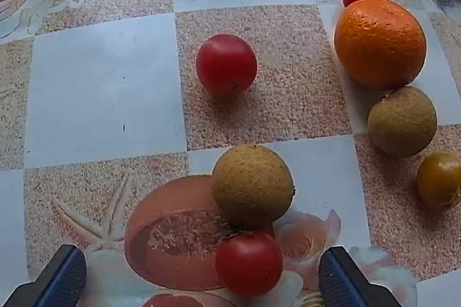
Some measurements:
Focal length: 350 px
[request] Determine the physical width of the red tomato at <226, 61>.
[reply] Approx. 2.2 cm.
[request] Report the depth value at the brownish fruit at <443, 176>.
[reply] Approx. 10.6 cm.
